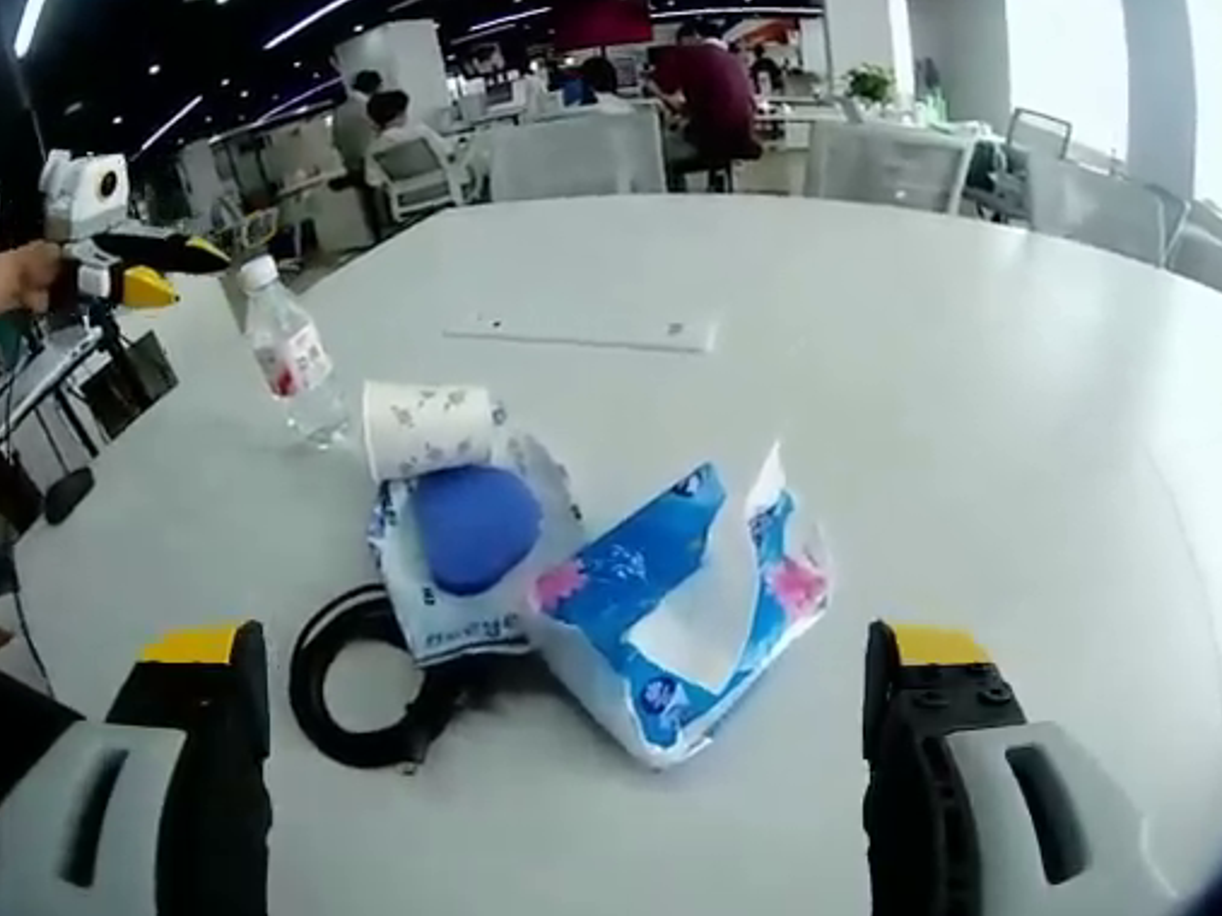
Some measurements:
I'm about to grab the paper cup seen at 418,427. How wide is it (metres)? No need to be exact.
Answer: ~0.06 metres
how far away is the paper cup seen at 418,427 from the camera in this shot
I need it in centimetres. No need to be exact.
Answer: ~32 centimetres
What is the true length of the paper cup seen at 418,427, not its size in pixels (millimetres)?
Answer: ~86 millimetres
